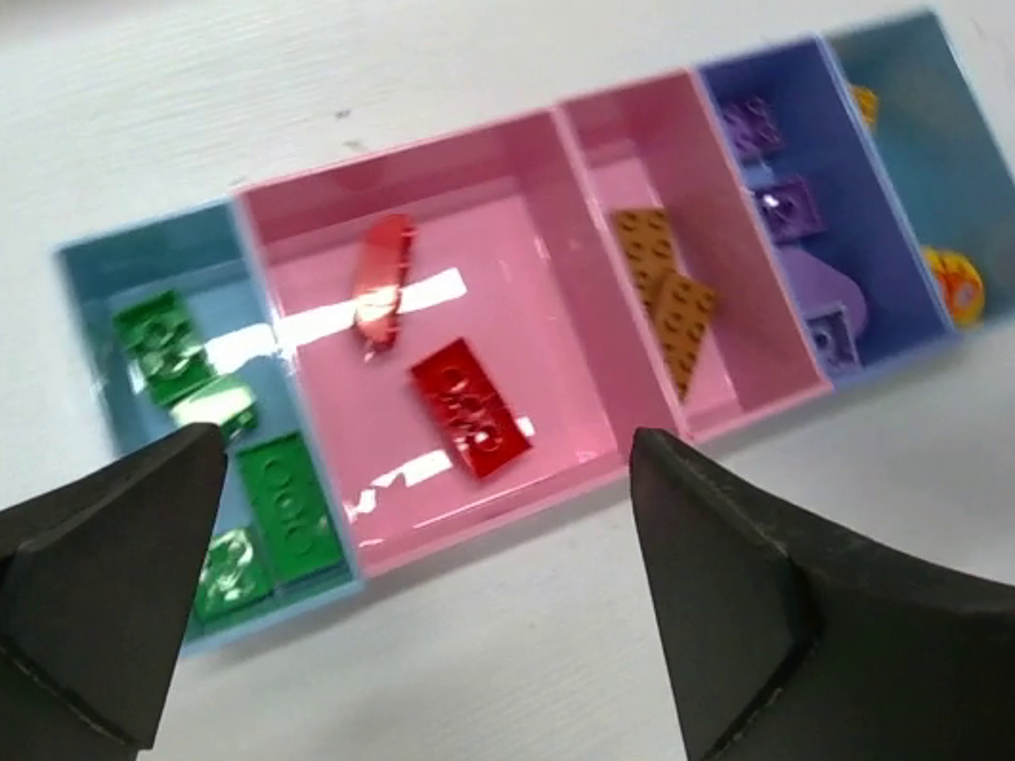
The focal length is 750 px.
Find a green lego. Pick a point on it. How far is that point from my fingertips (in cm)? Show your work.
Where the fingertips would meet: at (423, 443), depth ~ 14.9 cm
Green lego: at (155, 331), depth ~ 34.1 cm
Forward = object depth - fingertip depth = 34.1 - 14.9 = 19.2 cm
Right of the fingertips ~ -12.9 cm
Down from the fingertips ~ -2.9 cm
Total distance = sqrt(forward**2 + right**2 + down**2) = sqrt(19.2**2 + (-12.9)**2 + (-2.9)**2) = 23.3 cm
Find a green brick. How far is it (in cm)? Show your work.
Pixel: (224, 404)
Opposite edges: (203, 388), (233, 439)
Size in the image = sqrt((233 - 203)**2 + (439 - 388)**2) = 59 px
Actual size ~ 2.7 cm
Depth = focal length * actual size / size in the image = 750 * 2.7 / 59 = 34.3 cm
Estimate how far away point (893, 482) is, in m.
0.414
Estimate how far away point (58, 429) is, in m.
0.351
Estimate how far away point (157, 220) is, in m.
0.305
